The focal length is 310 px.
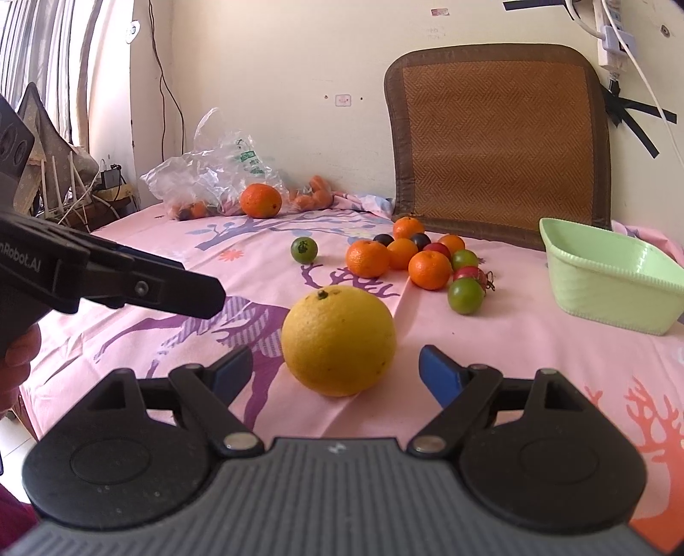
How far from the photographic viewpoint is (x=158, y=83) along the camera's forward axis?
696mm

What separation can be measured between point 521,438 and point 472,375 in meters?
0.043

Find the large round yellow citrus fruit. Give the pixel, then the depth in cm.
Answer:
(337, 340), 14.6 cm

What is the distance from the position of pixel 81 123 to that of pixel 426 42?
1154 mm

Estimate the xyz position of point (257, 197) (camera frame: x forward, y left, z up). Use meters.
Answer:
(0.511, 0.126, 0.127)

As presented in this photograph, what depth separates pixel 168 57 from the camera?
68.5 centimetres

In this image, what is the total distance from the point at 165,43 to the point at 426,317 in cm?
101.0

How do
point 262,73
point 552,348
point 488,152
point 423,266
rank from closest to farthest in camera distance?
point 552,348 < point 423,266 < point 488,152 < point 262,73

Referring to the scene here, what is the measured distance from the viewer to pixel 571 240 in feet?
1.001

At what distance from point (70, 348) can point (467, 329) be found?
31.9cm

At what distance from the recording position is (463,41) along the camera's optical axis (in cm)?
40.0

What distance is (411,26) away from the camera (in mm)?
429

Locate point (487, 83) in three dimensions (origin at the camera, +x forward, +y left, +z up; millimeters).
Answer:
(400, -247, 305)

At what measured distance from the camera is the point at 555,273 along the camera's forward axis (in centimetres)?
22.4

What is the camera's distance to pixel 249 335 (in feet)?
0.723

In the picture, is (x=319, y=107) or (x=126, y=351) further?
(x=319, y=107)

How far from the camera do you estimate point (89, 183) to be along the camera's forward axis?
689mm

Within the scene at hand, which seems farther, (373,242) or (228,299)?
(373,242)
